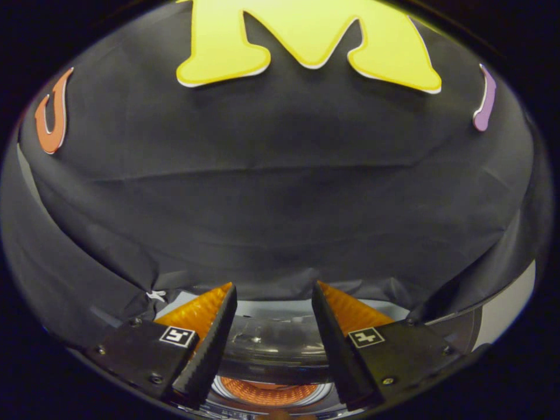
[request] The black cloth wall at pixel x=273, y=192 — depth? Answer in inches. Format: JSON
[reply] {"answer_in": 13}
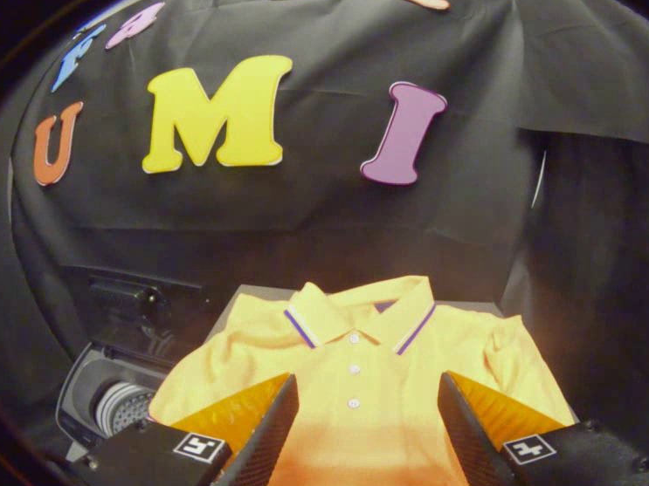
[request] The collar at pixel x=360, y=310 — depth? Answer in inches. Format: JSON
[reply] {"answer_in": 11}
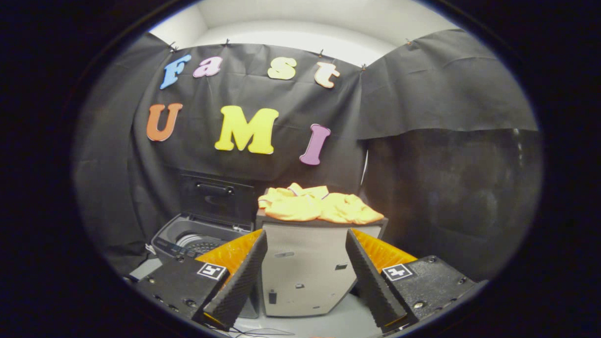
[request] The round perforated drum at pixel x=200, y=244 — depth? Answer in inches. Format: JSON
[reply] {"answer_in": 21}
